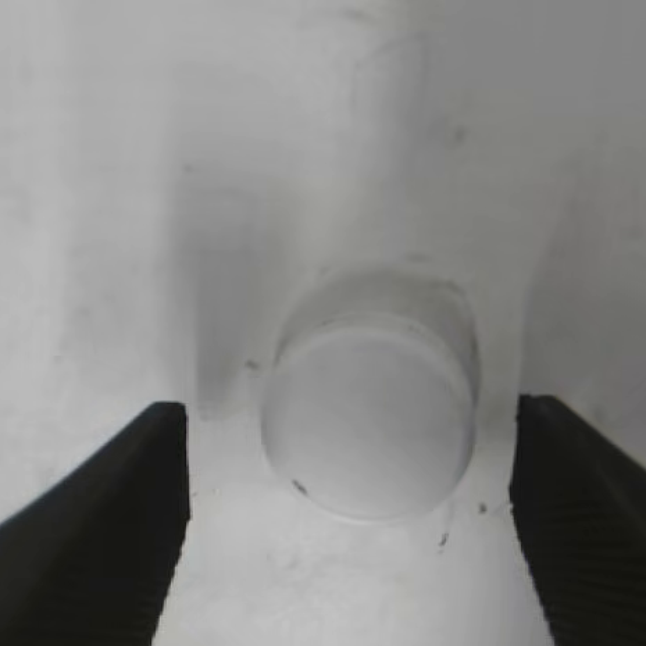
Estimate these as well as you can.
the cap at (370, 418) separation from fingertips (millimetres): 7
